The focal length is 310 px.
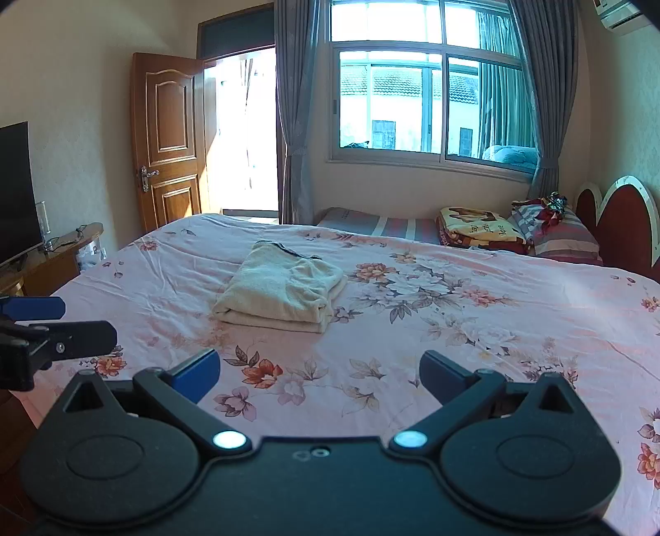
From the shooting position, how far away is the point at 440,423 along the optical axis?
6.3 centimetres

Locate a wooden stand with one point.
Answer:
[54,258]

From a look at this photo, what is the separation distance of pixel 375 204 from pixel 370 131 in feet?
1.958

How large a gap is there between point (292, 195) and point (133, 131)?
52.95 inches

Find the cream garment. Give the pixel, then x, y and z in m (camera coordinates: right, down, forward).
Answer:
(283,293), at (-0.070, 0.020, 0.530)

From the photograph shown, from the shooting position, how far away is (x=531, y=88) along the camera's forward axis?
1.478 m

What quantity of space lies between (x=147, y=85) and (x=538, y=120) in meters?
2.845

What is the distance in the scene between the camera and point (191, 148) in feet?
7.529

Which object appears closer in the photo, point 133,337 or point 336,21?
point 133,337

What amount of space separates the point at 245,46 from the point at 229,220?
1999 mm

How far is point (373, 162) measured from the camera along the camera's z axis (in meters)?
2.134

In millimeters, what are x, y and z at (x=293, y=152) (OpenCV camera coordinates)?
(-217, -943, 2115)

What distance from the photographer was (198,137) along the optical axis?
233.1 cm

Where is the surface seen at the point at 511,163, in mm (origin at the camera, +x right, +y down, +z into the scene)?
(1529, -960, 2043)

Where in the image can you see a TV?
(15, 190)

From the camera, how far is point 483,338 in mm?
471

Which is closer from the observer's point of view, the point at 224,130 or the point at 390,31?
the point at 390,31

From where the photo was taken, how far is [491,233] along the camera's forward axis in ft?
4.887

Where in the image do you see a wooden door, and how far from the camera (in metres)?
[169,140], 2.051 metres

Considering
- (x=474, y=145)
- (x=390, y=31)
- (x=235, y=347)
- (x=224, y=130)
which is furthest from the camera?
(x=224, y=130)

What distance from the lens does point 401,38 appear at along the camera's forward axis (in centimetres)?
171.7
